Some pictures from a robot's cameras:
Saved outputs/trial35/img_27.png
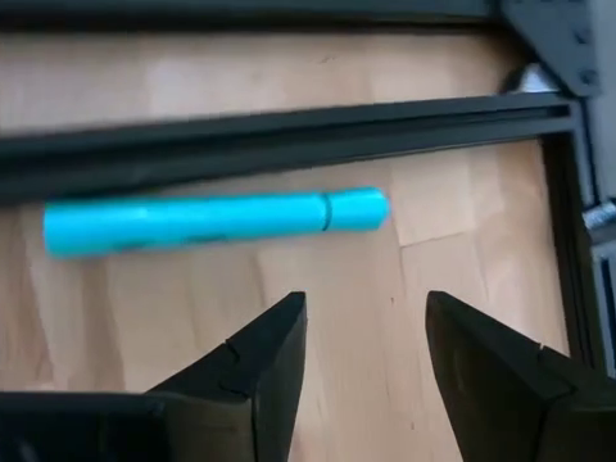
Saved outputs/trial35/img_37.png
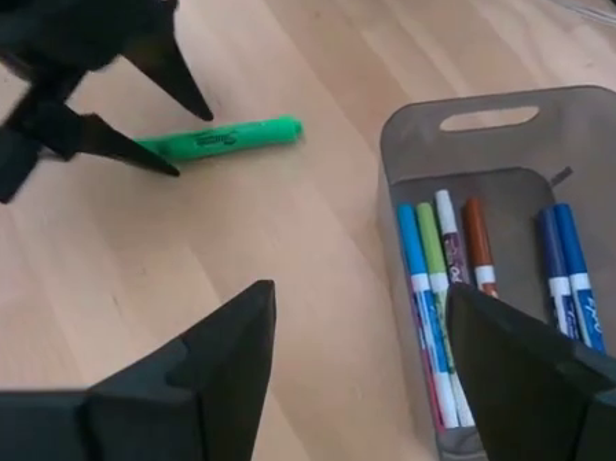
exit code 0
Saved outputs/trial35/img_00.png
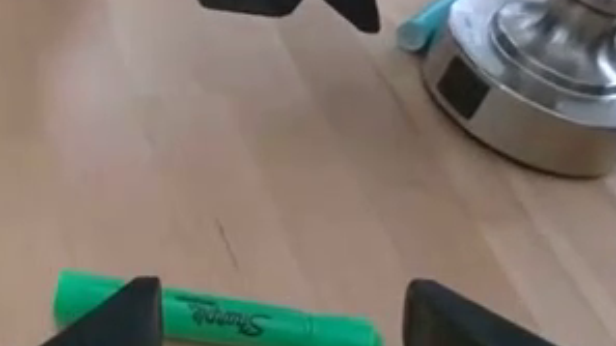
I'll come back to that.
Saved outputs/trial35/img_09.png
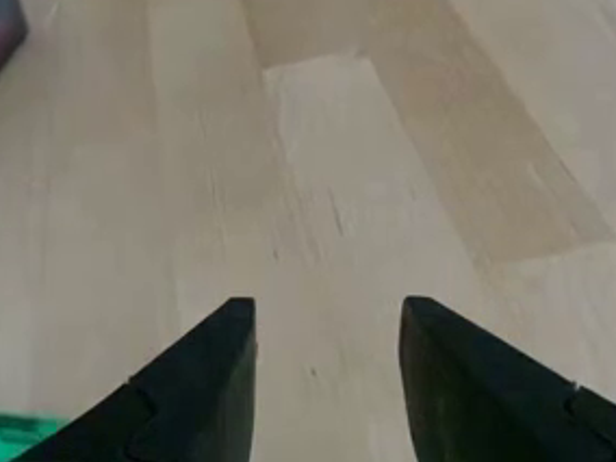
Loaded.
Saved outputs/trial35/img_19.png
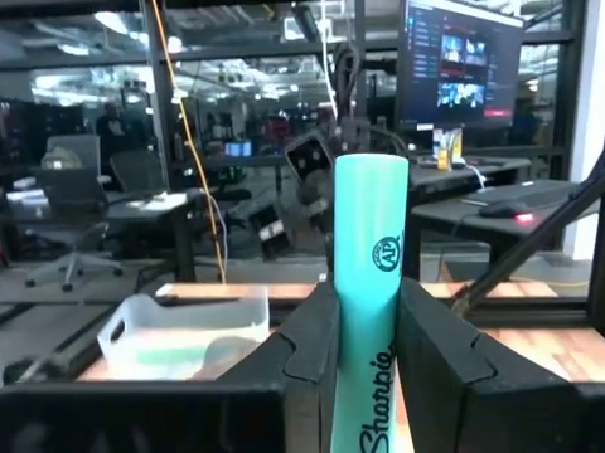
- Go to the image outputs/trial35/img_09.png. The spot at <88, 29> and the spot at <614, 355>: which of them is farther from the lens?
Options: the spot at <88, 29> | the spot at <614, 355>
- the spot at <88, 29>
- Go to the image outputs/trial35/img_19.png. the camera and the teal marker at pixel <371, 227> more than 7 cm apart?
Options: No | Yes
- Yes
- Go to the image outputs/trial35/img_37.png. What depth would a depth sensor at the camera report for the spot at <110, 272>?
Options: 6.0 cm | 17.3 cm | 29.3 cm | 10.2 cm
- 29.3 cm
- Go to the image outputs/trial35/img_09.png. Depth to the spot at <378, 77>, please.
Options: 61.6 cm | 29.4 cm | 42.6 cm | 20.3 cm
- 29.4 cm
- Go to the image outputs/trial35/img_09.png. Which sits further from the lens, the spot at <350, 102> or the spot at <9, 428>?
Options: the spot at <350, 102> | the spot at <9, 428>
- the spot at <350, 102>
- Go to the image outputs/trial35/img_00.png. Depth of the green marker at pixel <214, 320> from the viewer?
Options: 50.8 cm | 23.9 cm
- 23.9 cm
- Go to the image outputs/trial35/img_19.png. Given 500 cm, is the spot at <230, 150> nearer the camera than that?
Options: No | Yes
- Yes
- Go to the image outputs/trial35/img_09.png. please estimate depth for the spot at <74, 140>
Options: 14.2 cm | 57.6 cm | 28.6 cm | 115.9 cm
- 28.6 cm
